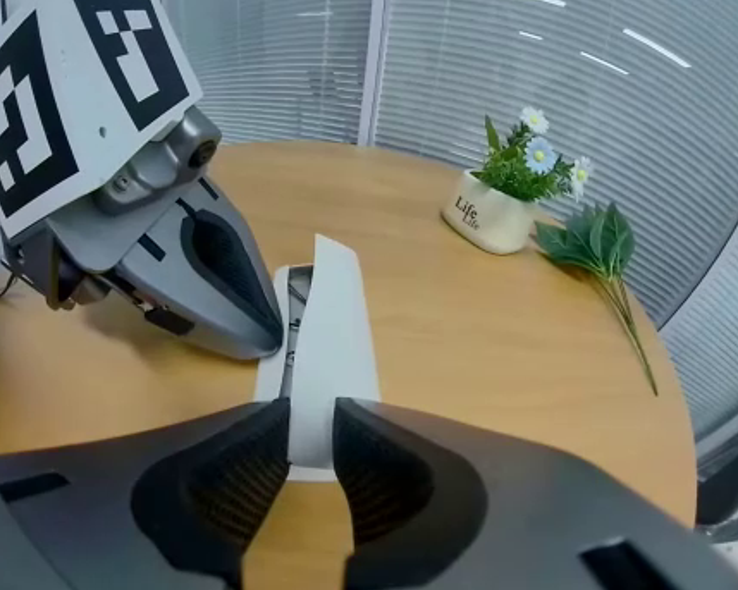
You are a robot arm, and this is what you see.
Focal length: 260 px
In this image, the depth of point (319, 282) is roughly 0.172 m.
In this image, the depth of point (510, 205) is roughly 0.316 m.
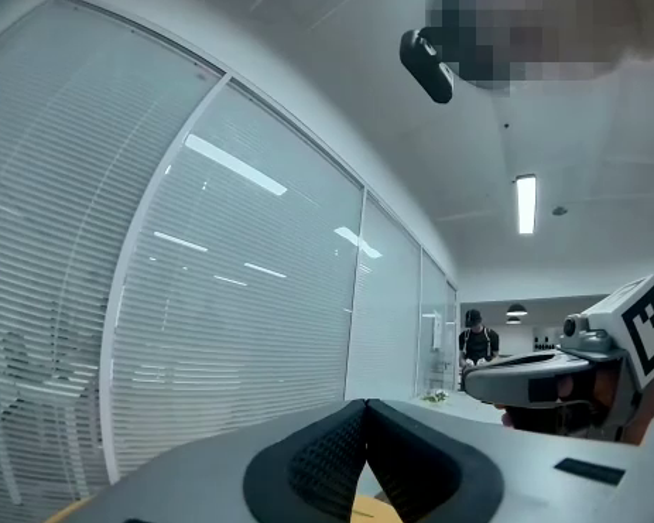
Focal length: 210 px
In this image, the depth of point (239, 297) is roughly 0.869 m.
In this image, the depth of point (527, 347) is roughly 3.686 m.
